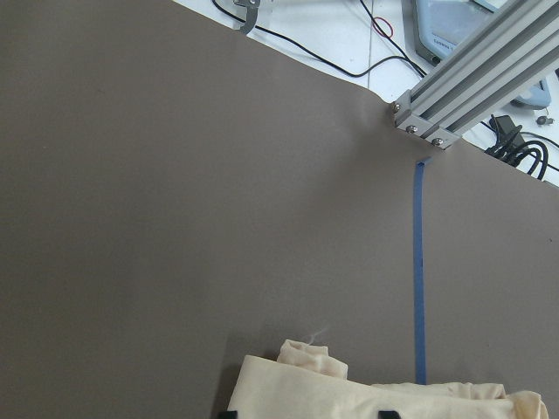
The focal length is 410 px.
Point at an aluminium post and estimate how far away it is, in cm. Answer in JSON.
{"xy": [472, 78], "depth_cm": 33.8}
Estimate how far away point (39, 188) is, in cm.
24.1
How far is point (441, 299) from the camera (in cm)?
34.1
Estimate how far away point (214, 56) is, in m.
0.34
